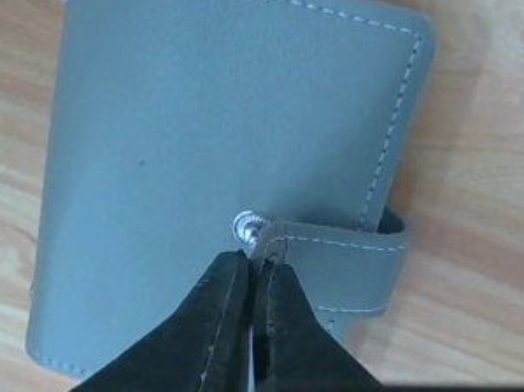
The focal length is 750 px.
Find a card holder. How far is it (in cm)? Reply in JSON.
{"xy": [244, 77], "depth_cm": 15.2}
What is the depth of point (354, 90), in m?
0.150
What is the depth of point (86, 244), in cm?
17.1
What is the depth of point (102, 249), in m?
0.171
